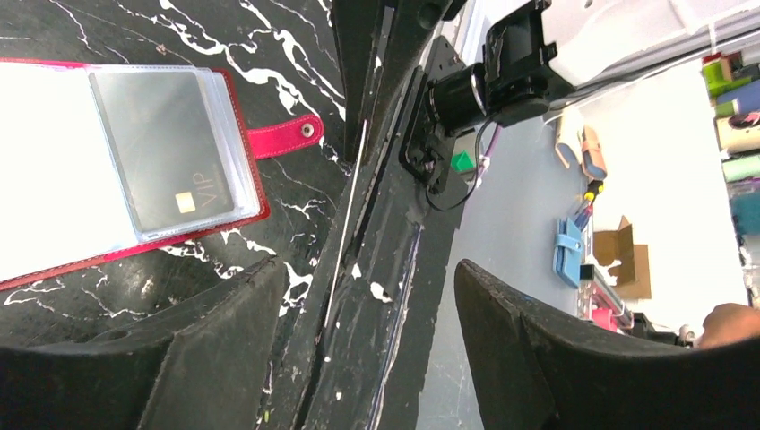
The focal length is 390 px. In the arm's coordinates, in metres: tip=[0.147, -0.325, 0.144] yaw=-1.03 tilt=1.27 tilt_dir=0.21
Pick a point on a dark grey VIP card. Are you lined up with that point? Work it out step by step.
Dark grey VIP card: pixel (151, 107)
Going straight down, the gripper lands at: (213, 283)
Gap right in the image ≈ -0.053 m
Gap up in the image ≈ 0.091 m
Image right, in the arm's axes = (cos(yaw), sin(yaw)) = (cos(-1.03), sin(-1.03)) = (0.515, -0.857)
Image up, in the arm's axes = (-sin(yaw), cos(yaw)) = (0.857, 0.515)
Move = gap right × image right + gap up × image up = -0.053 × (0.515, -0.857) + 0.091 × (0.857, 0.515) = (0.051, 0.092) m
New position = tip + move = (0.147, -0.325) + (0.051, 0.092) = (0.198, -0.233) m
Length of the move = √(0.051² + 0.092²) = 0.105 m
Lined up (within 0.02 m)? 0.105 ≥ 0.02, so no
